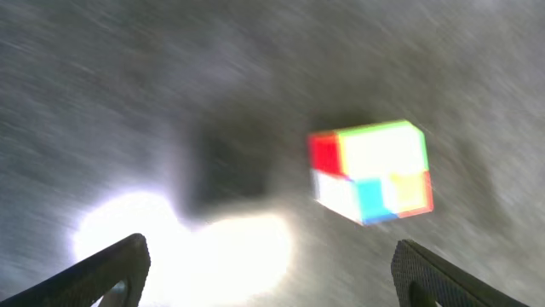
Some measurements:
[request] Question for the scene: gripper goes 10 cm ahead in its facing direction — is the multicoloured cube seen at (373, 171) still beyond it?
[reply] No.
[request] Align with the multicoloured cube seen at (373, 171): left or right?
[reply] Hmm, right.
